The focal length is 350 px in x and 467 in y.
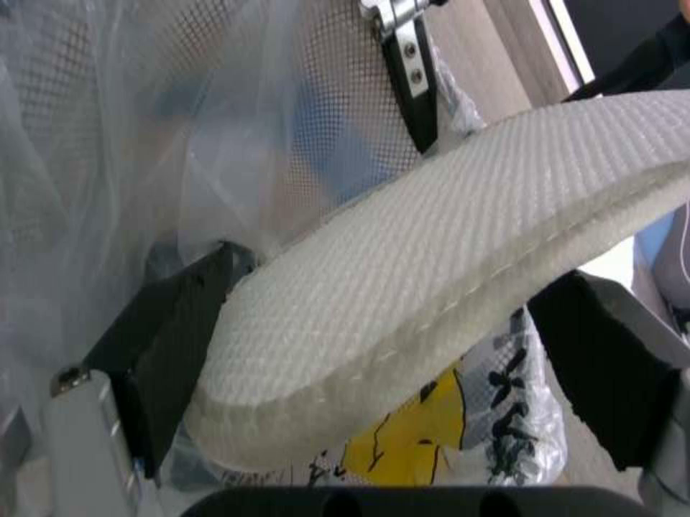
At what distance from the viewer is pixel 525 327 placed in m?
0.17

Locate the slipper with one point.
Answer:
(431, 266)

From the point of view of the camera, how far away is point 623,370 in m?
0.08

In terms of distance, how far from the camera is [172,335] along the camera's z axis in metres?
0.08

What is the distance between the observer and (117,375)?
69mm
